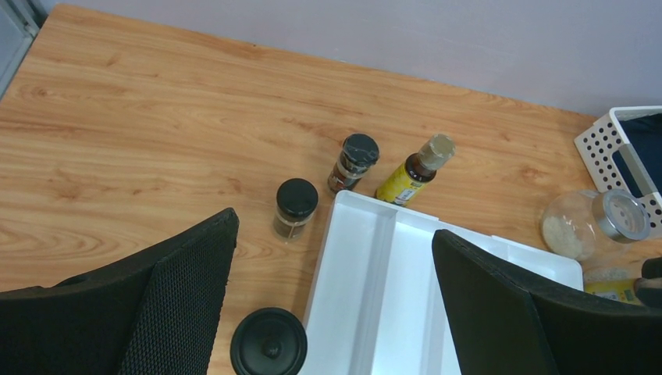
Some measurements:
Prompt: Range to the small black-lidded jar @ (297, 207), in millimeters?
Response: About 324mm from the camera.

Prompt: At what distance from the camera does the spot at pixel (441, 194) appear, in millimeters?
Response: About 491mm from the camera.

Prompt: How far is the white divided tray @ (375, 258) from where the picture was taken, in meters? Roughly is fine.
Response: I'd estimate 0.43m.

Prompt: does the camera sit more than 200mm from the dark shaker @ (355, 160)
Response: yes

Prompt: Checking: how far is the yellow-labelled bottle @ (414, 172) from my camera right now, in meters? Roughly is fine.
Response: Estimated at 0.36m.

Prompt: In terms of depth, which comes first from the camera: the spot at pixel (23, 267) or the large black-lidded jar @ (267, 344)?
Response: Should be the large black-lidded jar @ (267, 344).

